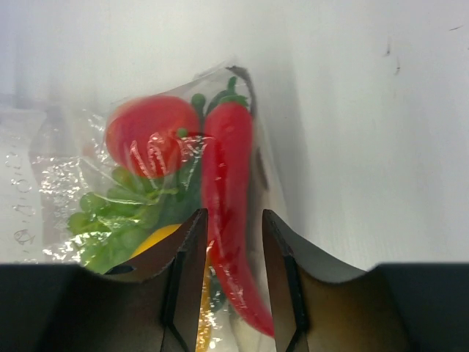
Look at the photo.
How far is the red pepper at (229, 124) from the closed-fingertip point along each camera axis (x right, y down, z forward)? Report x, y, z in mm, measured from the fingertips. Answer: [-3, -52, 22]
